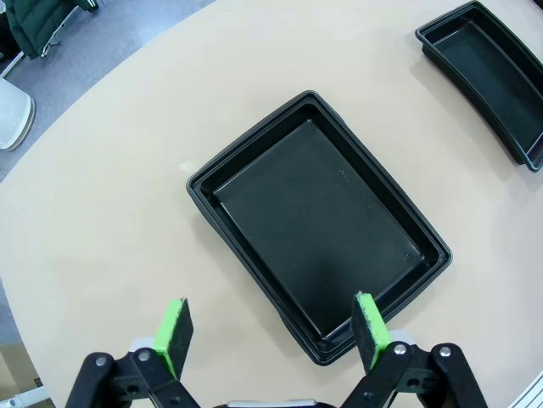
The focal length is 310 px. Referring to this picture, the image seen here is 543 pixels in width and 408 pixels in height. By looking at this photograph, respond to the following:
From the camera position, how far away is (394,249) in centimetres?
25.0

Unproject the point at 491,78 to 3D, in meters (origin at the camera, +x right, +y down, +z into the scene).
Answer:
(0.253, -0.149, 0.265)

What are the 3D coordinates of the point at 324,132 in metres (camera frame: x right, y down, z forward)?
(0.048, -0.070, 0.272)

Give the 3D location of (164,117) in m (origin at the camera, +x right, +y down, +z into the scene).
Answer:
(-0.114, -0.096, 0.302)

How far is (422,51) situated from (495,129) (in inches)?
4.54

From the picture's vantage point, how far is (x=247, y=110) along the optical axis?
0.29 metres

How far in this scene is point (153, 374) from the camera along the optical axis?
8.8 cm

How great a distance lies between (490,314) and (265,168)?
25.9 cm

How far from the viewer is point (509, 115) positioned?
0.26 meters

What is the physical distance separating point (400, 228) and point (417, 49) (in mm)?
203

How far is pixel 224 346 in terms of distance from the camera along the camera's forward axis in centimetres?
25.4

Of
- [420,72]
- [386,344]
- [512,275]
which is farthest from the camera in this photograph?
[420,72]

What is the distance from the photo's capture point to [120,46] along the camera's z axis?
3.908 ft

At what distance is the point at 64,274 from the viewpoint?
0.29 metres

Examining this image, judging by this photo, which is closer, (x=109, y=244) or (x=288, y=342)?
(x=288, y=342)

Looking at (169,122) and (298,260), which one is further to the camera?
(169,122)

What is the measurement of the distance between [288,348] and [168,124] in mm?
249

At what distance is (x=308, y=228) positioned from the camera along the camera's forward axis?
26.2cm

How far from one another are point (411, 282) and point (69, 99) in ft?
5.11

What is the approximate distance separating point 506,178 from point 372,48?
0.20 metres

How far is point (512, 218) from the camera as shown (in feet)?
0.79

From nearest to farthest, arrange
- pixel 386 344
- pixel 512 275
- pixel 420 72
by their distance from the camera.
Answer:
pixel 386 344
pixel 512 275
pixel 420 72

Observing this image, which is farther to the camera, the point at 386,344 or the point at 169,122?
the point at 169,122
